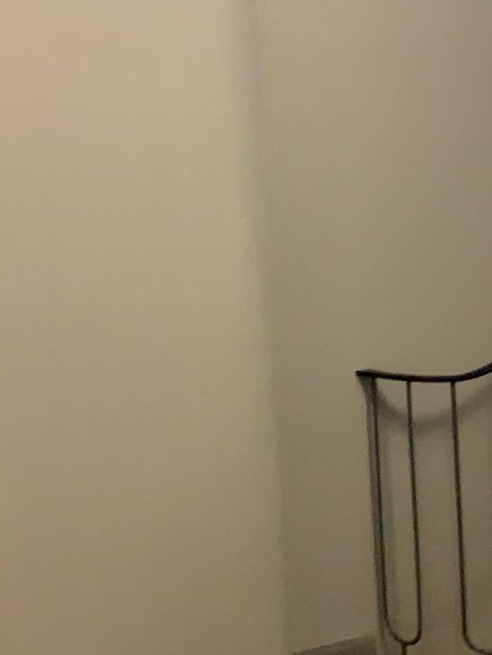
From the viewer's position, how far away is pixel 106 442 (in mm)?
2426

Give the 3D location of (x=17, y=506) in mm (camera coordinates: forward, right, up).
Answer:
(2221, -477, -374)

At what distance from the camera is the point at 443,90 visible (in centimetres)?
330

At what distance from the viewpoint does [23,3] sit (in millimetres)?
2197

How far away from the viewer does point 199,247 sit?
8.63 ft

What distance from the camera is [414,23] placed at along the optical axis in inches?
128

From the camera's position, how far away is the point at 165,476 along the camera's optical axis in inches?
101

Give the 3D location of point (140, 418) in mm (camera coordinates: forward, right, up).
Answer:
(2507, -251, -216)

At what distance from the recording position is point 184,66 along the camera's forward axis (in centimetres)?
257

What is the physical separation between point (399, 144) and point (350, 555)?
4.25 feet

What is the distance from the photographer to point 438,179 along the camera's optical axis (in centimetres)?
332

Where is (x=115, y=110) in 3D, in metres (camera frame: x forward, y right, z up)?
(2.42, -0.30, 0.51)

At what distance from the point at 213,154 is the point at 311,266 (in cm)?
63

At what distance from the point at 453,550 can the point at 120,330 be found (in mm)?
1487

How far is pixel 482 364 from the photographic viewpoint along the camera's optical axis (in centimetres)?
320
